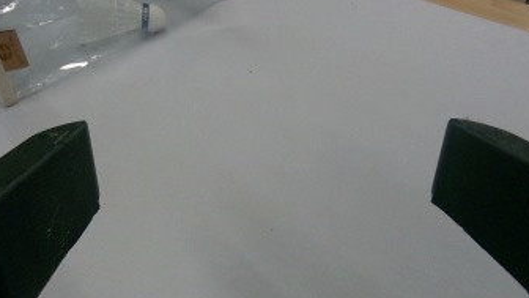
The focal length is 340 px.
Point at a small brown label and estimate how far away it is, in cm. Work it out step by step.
Location: (5, 38)
Edges: (2, 32), (18, 68)
Span in pixels = √((18 - 2)² + (68 - 32)²) = 39 px
Physical span ≈ 2.9 cm
Distance from the camera = focal length × physical span / span in pixels = 340 × 2.9 / 39 = 25.3 cm
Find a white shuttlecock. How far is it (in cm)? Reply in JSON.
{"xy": [114, 16], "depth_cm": 32.2}
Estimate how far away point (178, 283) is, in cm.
18.1
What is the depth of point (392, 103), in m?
0.260
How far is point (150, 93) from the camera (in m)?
0.285
